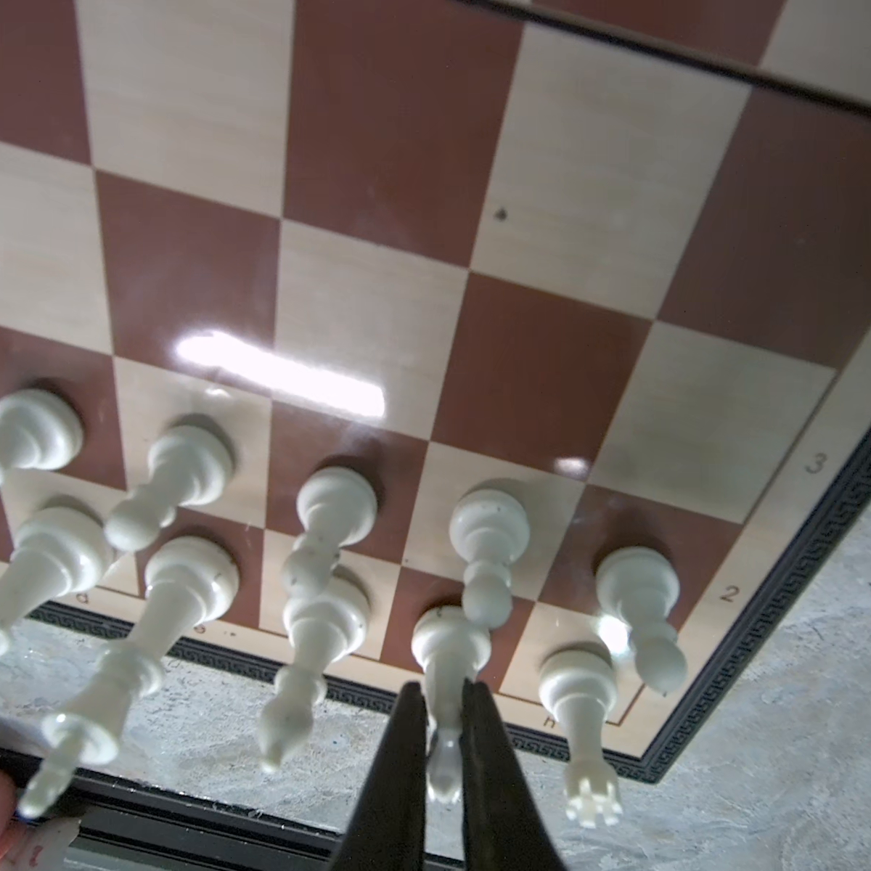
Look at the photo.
tool tip to the board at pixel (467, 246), distance please
I need it in centimetres. Roughly is fine. Reply in plain English.
Answer: The gap is 8 centimetres.
